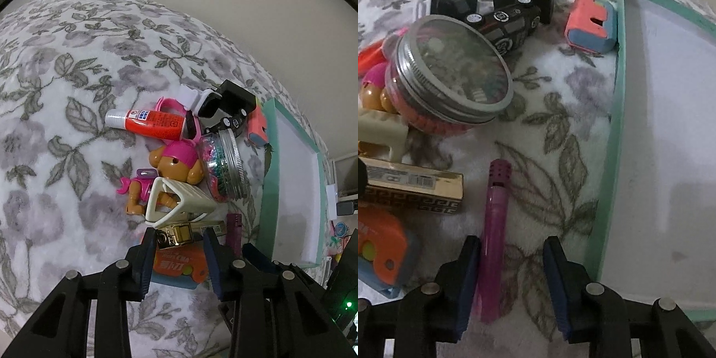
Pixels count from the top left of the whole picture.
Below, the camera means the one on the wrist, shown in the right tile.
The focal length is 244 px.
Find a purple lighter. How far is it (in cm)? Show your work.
Location: (496, 237)
Edges: (480, 240), (505, 242)
Size in pixels = √((505 − 480)² + (242 − 240)²) = 25 px
Physical size ≈ 1.2 cm
Distance from the camera = focal length × physical size ÷ size in pixels = 244 × 1.2 ÷ 25 = 11.7 cm
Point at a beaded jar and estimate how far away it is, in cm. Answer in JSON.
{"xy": [449, 74], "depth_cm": 11.0}
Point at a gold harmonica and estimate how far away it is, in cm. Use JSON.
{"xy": [414, 189], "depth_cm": 11.1}
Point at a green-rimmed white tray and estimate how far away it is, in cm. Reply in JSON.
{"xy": [617, 137], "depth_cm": 12.3}
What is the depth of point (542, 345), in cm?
10.9
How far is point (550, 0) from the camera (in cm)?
15.7
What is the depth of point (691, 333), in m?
0.050
